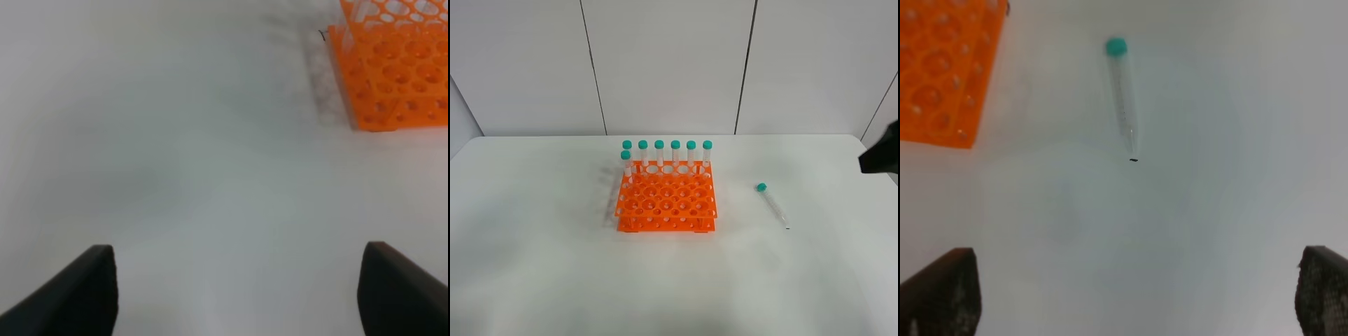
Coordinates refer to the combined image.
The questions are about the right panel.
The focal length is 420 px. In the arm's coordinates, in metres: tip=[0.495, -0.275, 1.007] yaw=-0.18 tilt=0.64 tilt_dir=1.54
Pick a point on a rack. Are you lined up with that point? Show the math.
Rack: at (941, 69)
Spot straight below the gripper: (1160, 275)
Gap right in the image ≈ -0.191 m
Gap up in the image ≈ 0.183 m
Image right, in the arm's axes = (cos(yaw), sin(yaw)) = (cos(-0.18), sin(-0.18)) = (0.984, -0.179)
Image up, in the arm's axes = (-sin(yaw), cos(yaw)) = (0.179, 0.984)
Move = gap right × image right + gap up × image up = -0.191 × (0.984, -0.179) + 0.183 × (0.179, 0.984) = (-0.155, 0.214) m
Goal = tip + move = (0.495, -0.275) + (-0.155, 0.214) = (0.340, -0.061) m
Length of the move = √((-0.155)² + 0.214²) = 0.264 m
Lined up (within 0.02 m)? 0.264 ≥ 0.02, so no
